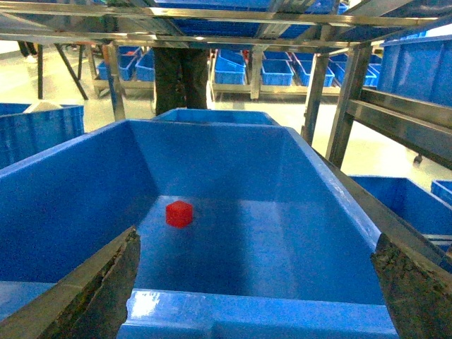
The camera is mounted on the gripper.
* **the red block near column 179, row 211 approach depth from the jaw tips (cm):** 32.4
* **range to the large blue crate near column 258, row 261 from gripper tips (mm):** 356
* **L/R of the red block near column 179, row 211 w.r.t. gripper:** left
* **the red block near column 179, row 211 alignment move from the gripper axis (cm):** 11.0 to the left, 23.9 down
